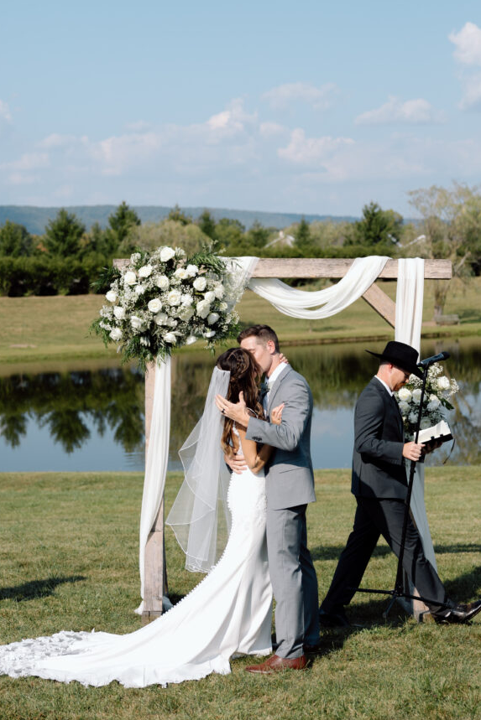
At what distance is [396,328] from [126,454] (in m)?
13.4

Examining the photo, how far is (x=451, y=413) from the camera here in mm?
23950

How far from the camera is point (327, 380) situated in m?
32.2

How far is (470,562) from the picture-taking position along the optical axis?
30.1 ft

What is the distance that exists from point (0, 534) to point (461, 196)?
45.2 metres

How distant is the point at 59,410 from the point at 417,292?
69.7 feet

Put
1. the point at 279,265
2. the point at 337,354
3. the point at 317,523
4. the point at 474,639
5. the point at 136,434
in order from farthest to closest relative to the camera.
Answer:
the point at 337,354, the point at 136,434, the point at 317,523, the point at 279,265, the point at 474,639

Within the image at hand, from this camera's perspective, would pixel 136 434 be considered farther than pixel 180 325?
Yes

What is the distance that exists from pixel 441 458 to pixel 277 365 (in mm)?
13995

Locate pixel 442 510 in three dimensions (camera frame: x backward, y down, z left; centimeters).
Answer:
(-1259, 225, -301)

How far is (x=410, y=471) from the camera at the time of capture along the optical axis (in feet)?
23.5

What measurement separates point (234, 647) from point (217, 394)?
1.86 meters

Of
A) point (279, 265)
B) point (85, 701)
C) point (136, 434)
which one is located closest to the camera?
point (85, 701)

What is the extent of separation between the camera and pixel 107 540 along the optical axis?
424 inches

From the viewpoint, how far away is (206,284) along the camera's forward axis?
7.27m

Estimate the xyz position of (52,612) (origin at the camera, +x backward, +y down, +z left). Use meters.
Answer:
(-7.61, 2.27, 1.69)

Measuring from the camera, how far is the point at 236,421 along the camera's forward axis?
6145mm

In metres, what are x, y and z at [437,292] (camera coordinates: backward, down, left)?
(-51.06, -4.07, -11.96)

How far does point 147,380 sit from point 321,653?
282 centimetres

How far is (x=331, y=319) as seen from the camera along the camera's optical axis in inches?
2206

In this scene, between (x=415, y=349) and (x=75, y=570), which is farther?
(x=75, y=570)

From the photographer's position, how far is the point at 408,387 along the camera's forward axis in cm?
774
